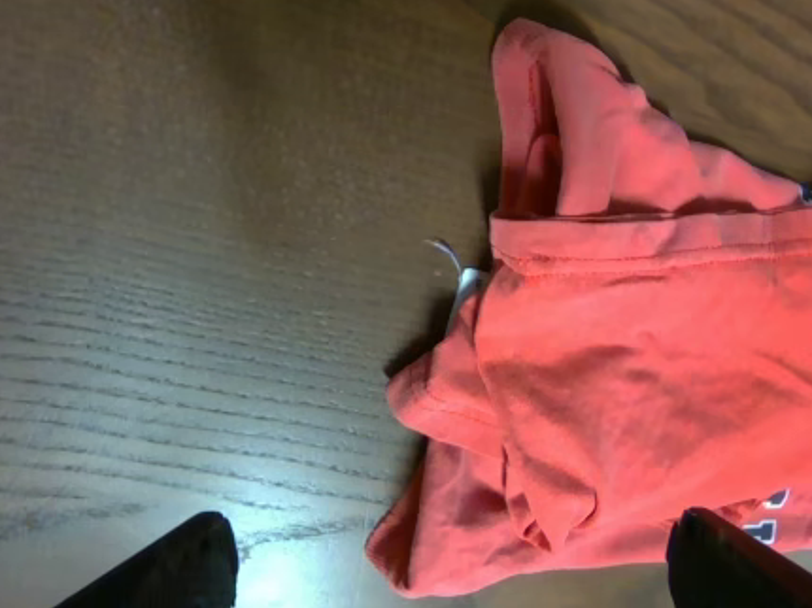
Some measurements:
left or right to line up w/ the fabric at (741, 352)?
Right.
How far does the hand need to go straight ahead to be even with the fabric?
Around 15.4 cm.
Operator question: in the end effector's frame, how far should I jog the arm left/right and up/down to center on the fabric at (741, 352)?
12.0 cm to the right; 5.0 cm down.
